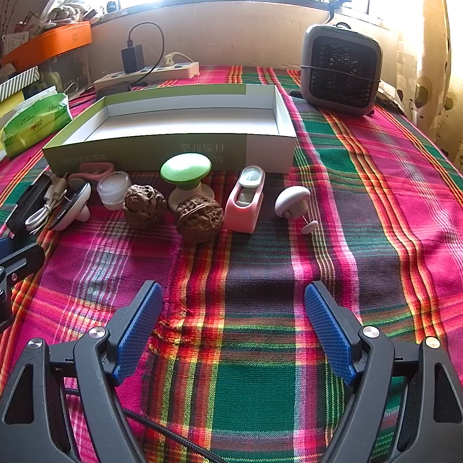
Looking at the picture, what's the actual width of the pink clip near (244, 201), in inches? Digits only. 0.8
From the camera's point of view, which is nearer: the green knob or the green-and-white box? green knob
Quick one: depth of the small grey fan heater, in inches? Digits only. 9.4
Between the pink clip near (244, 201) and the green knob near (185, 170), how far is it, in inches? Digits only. 1.7
